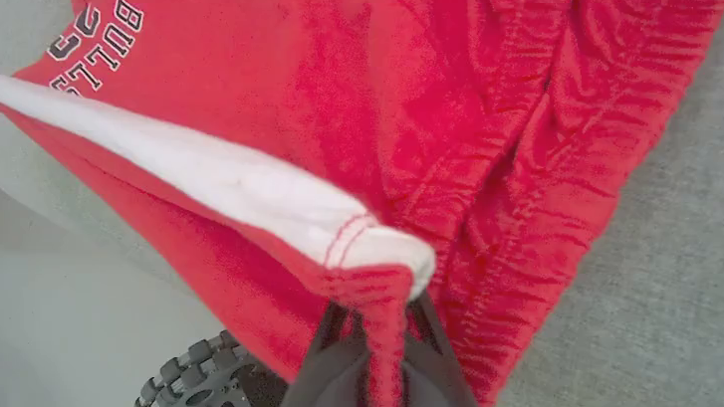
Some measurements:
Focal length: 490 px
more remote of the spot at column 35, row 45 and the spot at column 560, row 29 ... The spot at column 35, row 45.
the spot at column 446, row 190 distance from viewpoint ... 0.139 meters.
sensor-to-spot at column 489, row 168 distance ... 0.134 meters.
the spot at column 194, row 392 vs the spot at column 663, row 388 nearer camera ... The spot at column 663, row 388.
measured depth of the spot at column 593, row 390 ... 0.122 meters.
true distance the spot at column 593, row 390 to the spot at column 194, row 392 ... 0.473 meters.
